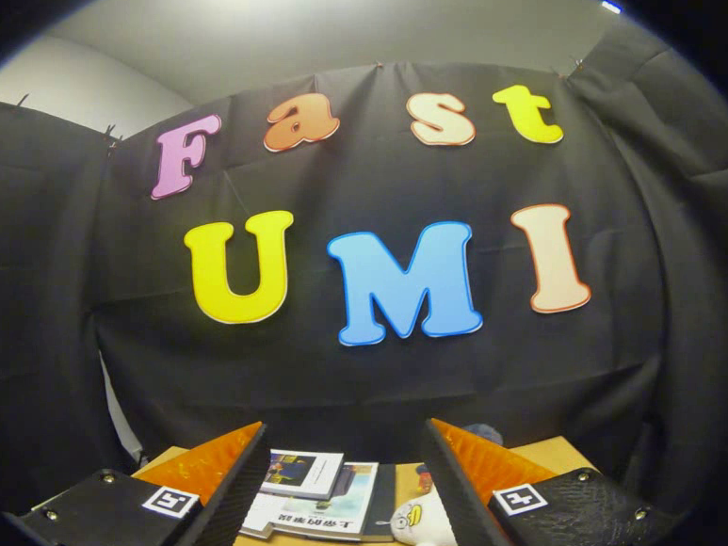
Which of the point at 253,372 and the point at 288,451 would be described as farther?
the point at 253,372

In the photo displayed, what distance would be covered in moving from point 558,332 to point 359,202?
621 millimetres

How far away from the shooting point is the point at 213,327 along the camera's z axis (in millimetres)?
756

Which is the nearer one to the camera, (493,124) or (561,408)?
(561,408)

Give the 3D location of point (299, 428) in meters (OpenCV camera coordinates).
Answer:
(-0.164, 0.458, 0.689)

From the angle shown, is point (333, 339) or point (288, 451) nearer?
point (288, 451)

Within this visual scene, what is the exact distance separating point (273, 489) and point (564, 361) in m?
0.736

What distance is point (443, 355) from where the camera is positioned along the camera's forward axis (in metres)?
0.676

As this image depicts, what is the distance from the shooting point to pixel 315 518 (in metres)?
0.346

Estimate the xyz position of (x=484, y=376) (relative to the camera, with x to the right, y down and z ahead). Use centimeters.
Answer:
(28.8, 27.1, 65.2)

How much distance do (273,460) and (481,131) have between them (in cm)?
110.0

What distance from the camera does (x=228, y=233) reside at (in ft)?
2.598

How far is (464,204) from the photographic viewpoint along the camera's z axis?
2.413 feet

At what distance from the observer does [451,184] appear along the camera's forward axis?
750 mm

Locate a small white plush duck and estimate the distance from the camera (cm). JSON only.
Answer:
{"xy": [421, 523], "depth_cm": 29.9}

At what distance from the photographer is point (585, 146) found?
697 mm

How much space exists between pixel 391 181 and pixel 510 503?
2.606 feet

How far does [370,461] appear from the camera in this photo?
0.651 m
